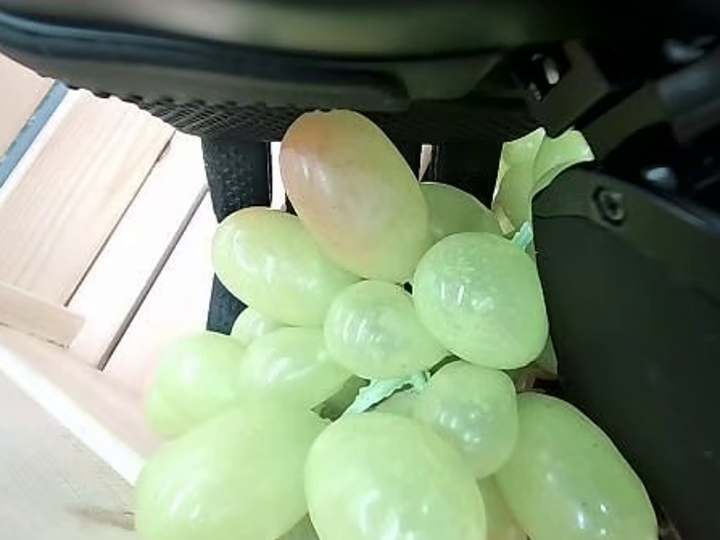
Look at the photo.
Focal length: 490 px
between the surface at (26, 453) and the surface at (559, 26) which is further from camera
The surface at (26, 453).
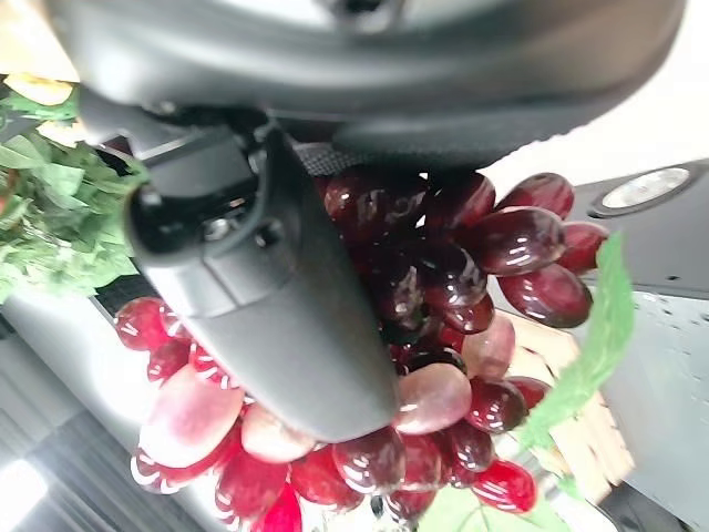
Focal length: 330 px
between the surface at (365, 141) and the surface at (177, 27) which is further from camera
The surface at (365, 141).
